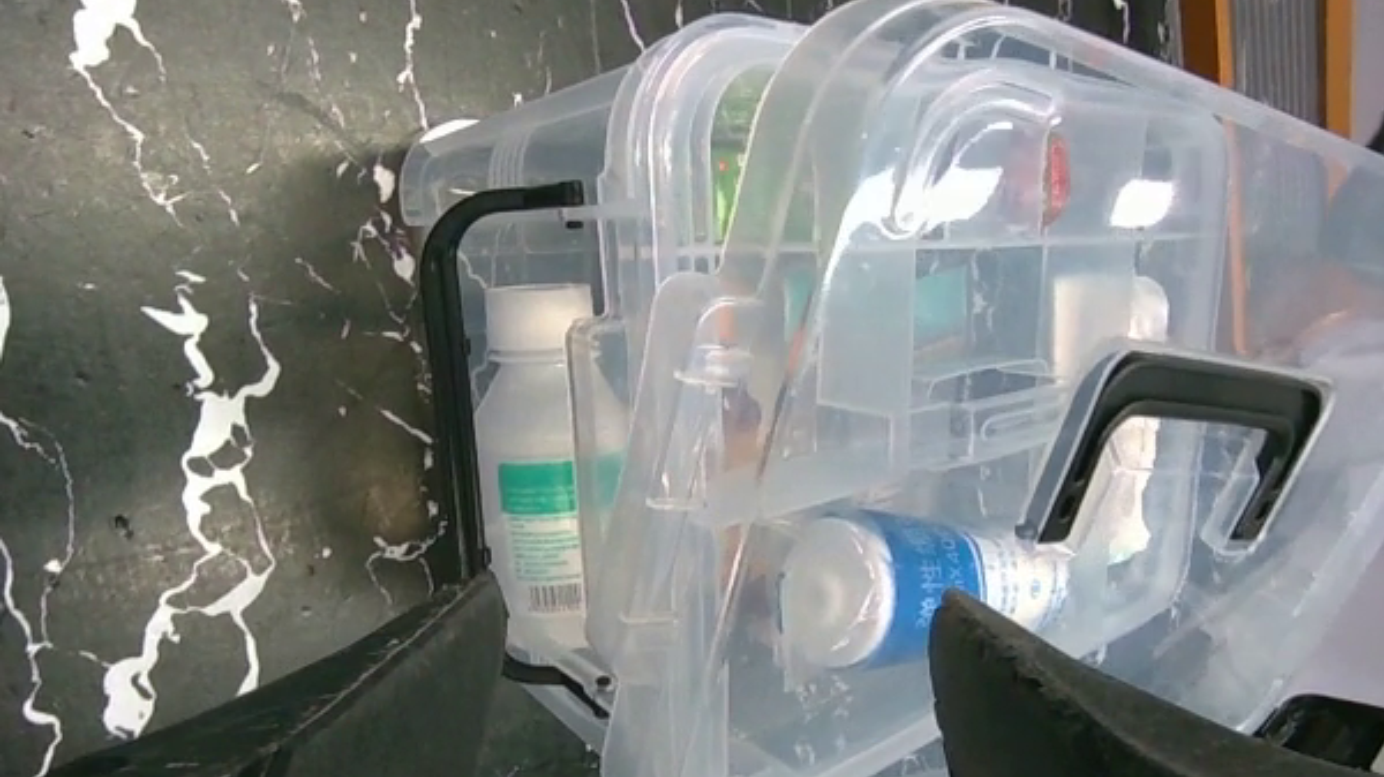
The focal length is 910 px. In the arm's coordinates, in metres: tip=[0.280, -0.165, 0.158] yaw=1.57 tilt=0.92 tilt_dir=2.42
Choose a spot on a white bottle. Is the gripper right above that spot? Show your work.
White bottle: pixel (524, 416)
Going straight down, the gripper lands at: (660, 580)
Gap right in the image ≈ 0.023 m (measured parallel to the ground, though from here the point appears left of the landing spot)
Gap up in the image ≈ 0.017 m
Image right, in the arm's axes = (cos(yaw), sin(yaw)) = (cos(1.57), sin(1.57)) = (0.001, 1.000)
Image up, in the arm's axes = (-sin(yaw), cos(yaw)) = (-1.000, 0.001)
Move = gap right × image right + gap up × image up = 0.023 × (0.001, 1.000) + 0.017 × (-1.000, 0.001) = (-0.017, 0.023) m
Target = tip + move = (0.280, -0.165) + (-0.017, 0.023) = (0.263, -0.142) m
Length of the move = √((-0.017)² + 0.023²) = 0.029 m
Lined up (within 0.02 m)? 0.029 ≥ 0.02, so no
